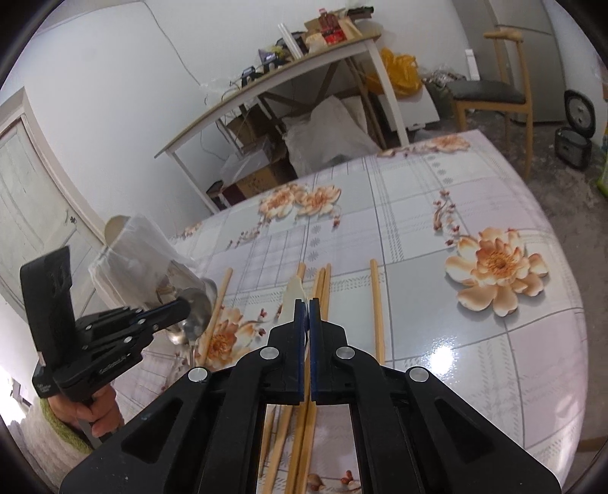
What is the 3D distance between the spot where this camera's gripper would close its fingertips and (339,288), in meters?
0.11

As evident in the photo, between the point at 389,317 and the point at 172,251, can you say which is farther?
the point at 172,251

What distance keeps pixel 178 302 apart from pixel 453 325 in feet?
0.78

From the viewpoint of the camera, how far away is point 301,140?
1.21 m

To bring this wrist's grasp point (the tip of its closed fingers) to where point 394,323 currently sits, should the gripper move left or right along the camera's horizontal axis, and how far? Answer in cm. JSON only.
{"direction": "right", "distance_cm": 7.0}

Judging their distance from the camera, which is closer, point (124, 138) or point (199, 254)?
point (199, 254)

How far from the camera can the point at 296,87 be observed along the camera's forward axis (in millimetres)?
1562

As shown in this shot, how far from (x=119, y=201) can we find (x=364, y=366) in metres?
1.74

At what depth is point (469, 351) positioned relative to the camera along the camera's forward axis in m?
0.13

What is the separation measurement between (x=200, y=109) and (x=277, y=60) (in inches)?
52.78

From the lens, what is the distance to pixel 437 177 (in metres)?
0.28

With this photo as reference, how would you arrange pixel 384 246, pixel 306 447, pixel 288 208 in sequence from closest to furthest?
pixel 306 447
pixel 384 246
pixel 288 208

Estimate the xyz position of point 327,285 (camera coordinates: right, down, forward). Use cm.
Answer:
(1.8, 3.7, 24.0)

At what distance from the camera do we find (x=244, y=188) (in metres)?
1.27

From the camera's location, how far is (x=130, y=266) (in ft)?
0.68

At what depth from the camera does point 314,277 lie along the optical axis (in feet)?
0.85

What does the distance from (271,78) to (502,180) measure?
2.599ft

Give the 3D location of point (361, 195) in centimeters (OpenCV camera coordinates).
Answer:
(7.3, -7.8, 32.4)

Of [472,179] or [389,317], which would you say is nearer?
[389,317]

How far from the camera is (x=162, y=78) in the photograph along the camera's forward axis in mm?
1398

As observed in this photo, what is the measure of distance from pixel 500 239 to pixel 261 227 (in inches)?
13.50

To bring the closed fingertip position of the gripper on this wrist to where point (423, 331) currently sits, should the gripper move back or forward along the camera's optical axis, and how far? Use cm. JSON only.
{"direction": "forward", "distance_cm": 3.6}

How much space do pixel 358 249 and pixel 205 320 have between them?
17.9 cm

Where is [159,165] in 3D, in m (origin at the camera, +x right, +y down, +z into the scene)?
(-1.182, -0.659, 1.460)

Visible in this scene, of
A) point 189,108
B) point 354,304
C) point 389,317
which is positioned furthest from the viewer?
point 189,108

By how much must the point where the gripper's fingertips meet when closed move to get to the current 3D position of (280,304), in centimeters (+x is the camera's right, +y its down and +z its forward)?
(-3.5, 2.5, 12.5)

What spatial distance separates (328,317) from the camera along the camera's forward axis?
0.22 metres
